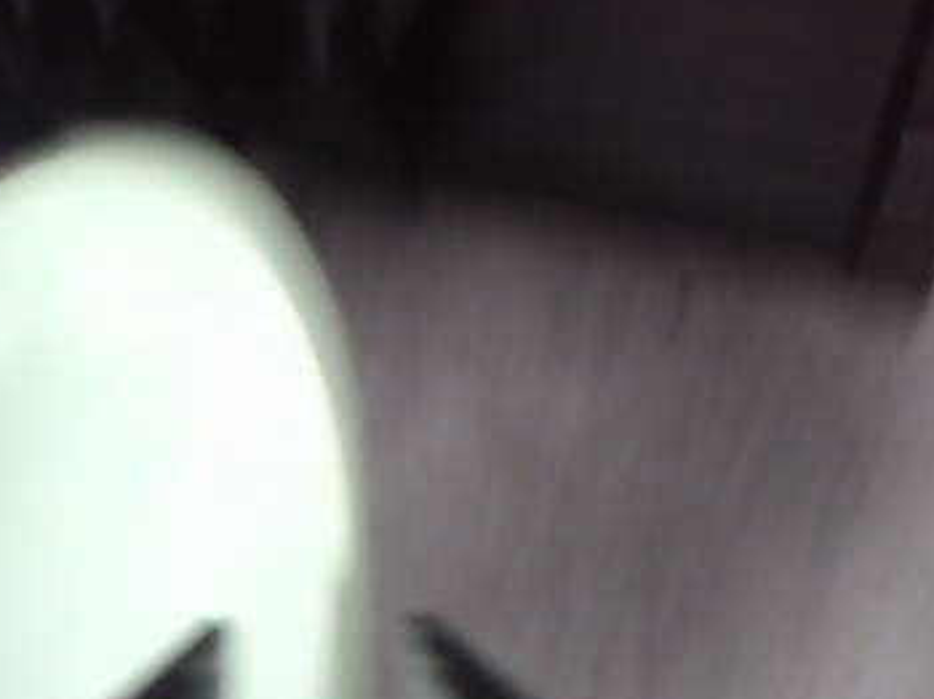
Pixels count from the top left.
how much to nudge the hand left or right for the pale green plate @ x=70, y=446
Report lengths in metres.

0.041 to the left

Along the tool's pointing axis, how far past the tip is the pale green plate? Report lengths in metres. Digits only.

0.068

